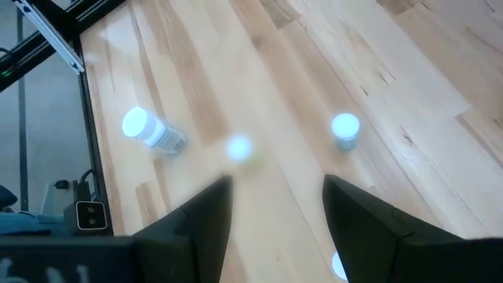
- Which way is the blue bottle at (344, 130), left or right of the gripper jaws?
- Right
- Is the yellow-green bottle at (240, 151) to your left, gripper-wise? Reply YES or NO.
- YES
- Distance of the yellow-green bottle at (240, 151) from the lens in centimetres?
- 28.8 cm
